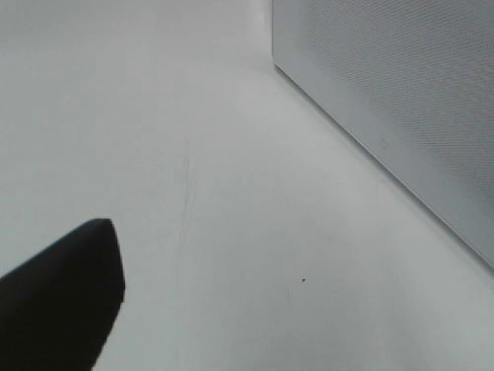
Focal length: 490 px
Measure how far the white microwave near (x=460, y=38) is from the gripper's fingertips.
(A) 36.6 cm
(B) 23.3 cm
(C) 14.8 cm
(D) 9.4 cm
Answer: B
